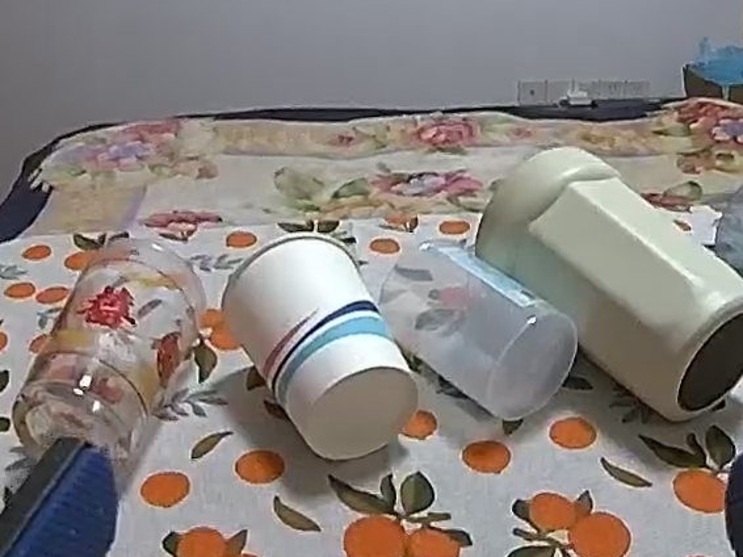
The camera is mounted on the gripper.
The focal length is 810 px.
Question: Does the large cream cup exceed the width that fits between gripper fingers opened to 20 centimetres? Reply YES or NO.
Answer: NO.

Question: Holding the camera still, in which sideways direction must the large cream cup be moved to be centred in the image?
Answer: Left.

